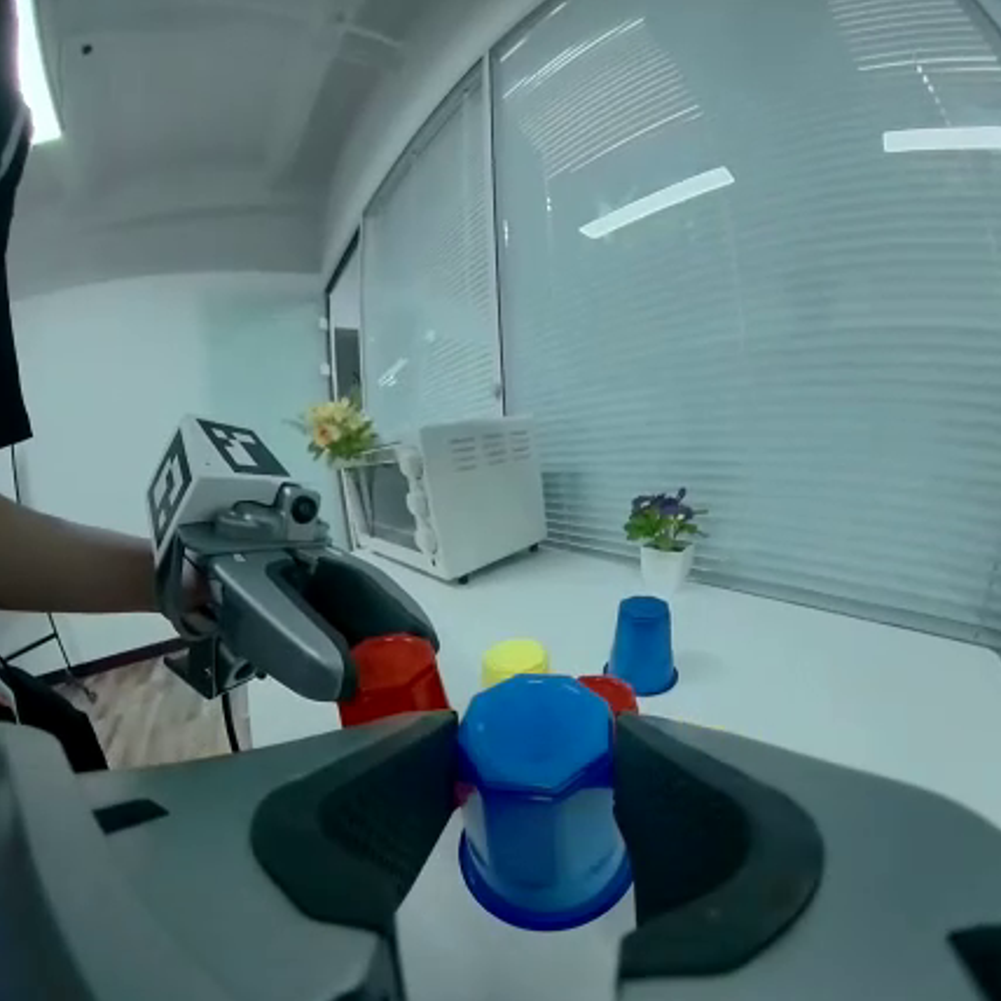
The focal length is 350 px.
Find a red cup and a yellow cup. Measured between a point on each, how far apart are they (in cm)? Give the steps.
Red cup: at (396, 670), depth: about 14.3 cm
Yellow cup: at (520, 656), depth: about 24.7 cm
Offset across the image: about 5.7 cm
Depth offset = 24.7 - 14.3 = 10.4 cm
Distance = sqrt(offset across the image^2 + depth offset^2) = sqrt(5.7^2 + 10.4^2) = 11.9 cm
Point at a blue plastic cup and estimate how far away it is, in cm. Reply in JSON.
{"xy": [541, 843], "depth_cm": 8.4}
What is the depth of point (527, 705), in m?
0.100
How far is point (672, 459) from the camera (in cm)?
56.8
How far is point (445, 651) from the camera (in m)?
0.398
